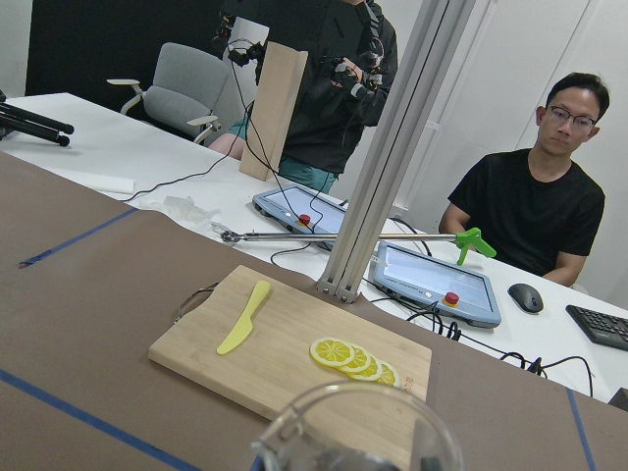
d_depth(pixel (452, 291), pixel (426, 98)): 456 mm
distance between pixel (426, 98) and pixel (67, 183): 654 mm
depth offset pixel (541, 38) relative to pixel (278, 130): 837 mm
pixel (162, 297) observed depth: 638 mm
camera-to-pixel (276, 189) distance: 1305 mm
